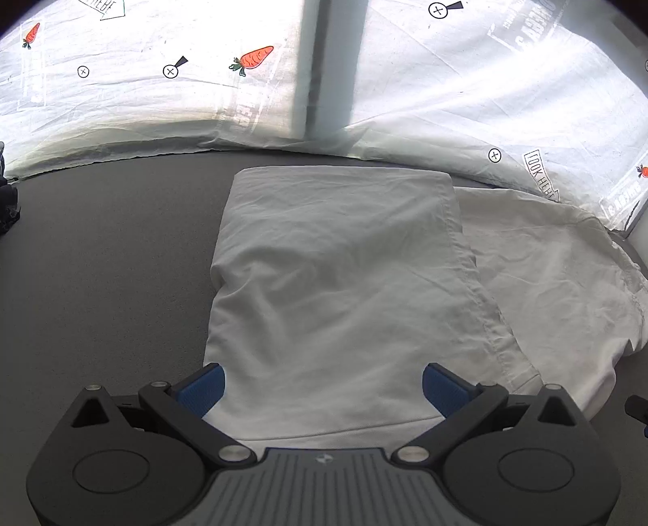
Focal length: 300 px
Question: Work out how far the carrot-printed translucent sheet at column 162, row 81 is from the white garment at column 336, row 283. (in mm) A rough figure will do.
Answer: 448mm

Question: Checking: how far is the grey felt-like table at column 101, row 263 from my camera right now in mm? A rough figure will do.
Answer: 270mm

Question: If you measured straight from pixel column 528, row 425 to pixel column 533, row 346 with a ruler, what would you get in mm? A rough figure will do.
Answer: 242mm

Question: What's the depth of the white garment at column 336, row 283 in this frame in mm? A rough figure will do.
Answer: 248mm

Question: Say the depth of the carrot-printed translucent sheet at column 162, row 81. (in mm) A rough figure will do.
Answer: 350mm

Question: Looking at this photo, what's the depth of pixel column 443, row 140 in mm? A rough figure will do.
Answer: 439mm

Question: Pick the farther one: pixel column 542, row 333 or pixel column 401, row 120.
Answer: pixel column 401, row 120

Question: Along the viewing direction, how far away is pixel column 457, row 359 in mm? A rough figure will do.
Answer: 223mm

